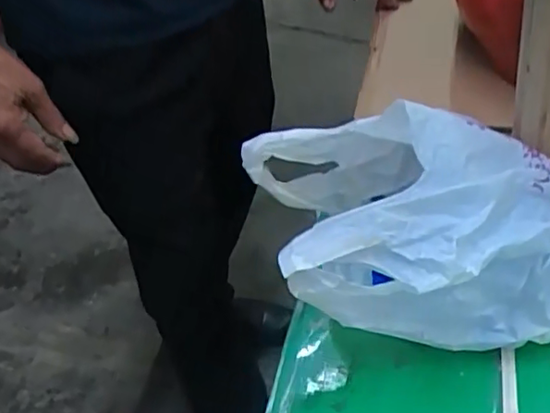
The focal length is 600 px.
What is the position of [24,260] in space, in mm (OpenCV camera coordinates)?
(-630, 136, 1527)

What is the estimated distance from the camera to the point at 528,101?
1.469 ft

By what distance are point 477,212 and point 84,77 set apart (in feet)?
1.606

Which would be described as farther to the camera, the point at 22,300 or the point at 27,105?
the point at 22,300

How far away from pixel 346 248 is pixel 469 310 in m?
0.098

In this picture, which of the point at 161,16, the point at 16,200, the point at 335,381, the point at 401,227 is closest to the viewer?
the point at 401,227

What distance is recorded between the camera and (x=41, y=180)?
1736 millimetres

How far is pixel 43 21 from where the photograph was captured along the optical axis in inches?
25.51

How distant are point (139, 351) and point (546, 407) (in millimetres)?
1021

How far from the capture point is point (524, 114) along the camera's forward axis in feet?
1.493

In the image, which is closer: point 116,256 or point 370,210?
point 370,210

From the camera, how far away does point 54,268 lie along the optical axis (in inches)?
58.98

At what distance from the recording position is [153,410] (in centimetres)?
120.4

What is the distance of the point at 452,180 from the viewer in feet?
1.168

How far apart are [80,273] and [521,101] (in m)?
1.227

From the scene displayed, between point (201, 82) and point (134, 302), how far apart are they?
79.7 centimetres

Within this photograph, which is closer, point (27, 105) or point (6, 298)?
point (27, 105)

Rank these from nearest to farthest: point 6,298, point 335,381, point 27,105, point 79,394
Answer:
point 335,381, point 27,105, point 79,394, point 6,298

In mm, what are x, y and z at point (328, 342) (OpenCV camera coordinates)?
(39, 99, 435)

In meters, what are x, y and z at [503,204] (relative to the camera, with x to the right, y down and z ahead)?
(0.142, -0.001, 0.367)

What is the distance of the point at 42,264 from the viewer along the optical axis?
1.511 m

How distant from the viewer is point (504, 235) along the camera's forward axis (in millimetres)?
361

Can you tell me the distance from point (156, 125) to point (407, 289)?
45.8 cm
